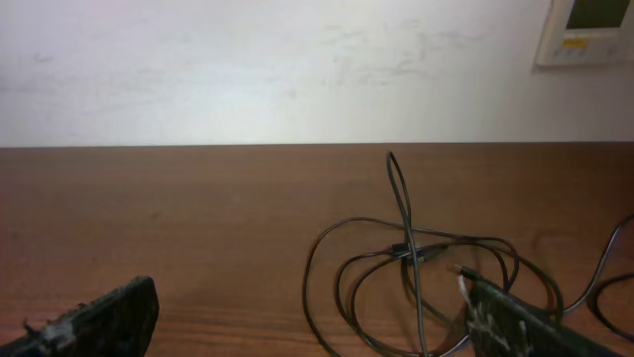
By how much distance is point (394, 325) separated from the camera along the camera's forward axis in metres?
0.277

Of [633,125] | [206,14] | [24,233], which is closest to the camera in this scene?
[24,233]

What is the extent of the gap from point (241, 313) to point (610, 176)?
1.873 ft

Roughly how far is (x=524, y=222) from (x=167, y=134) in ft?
2.029

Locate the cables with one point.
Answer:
(408, 251)

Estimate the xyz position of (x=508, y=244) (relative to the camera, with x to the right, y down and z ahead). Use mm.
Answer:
(220, 76, 361)

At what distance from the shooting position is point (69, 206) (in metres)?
0.461

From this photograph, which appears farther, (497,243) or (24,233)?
(24,233)

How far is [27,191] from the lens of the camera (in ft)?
1.651

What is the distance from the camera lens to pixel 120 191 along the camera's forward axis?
49.3 centimetres

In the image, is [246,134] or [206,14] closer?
[206,14]

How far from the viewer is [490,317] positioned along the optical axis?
0.081 meters

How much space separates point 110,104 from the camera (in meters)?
0.613

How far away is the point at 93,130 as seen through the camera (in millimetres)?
638

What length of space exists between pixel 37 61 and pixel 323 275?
2.129 ft

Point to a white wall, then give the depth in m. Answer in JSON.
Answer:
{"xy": [296, 68], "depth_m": 0.571}

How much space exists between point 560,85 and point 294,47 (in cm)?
46.9

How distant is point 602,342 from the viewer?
0.845ft

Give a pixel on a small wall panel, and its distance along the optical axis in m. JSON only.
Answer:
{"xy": [589, 29], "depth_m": 0.497}

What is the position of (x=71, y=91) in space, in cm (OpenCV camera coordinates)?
(-45.9, -16.2, 60.2)
